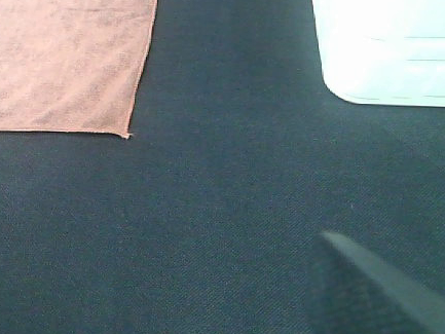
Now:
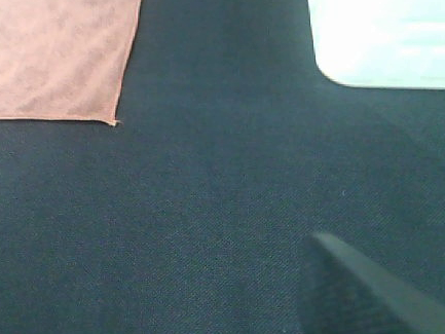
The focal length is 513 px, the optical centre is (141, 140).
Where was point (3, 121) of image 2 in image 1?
[19, 133]
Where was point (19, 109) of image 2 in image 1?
[35, 122]
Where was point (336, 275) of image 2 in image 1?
on the gripper
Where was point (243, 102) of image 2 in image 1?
[252, 117]
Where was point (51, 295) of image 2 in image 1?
[64, 300]
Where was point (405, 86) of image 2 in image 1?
[411, 104]
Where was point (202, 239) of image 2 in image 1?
[213, 248]
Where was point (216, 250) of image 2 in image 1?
[226, 258]
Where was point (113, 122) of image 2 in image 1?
[126, 135]
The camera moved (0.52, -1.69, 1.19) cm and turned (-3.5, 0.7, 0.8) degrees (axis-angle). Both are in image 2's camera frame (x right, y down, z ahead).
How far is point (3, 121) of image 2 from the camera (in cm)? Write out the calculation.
Same point in image 1: (19, 133)
Lens distortion: small
With the camera's turn undone = (19, 133) rotated by (3.5, -0.7, -0.8) degrees = (12, 103)
Parallax in y = 103 − 121 = -18 px
Pixels from centre = 103 − 140 = -37 px
Depth = (focal length × move down − pixels from centre × move ahead) / parallax = (513 × (-1.69) − (-37) × 1.19) / (-18) = (-866.97 − (-44.03)) / (-18) = -822.94 / (-18) = 45.7 cm
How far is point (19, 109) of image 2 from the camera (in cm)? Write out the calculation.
Same point in image 1: (35, 122)
Lens distortion: small
With the camera's turn undone = (35, 122) rotated by (3.5, -0.7, -0.8) degrees = (28, 92)
Parallax in y = 92 − 109 = -17 px
Pixels from centre = 92 − 140 = -48 px
Depth = (focal length × move down − pixels from centre × move ahead) / parallax = (513 × (-1.69) − (-48) × 1.19) / (-17) = (-866.97 − (-57.12)) / (-17) = -809.85 / (-17) = 47.6 cm
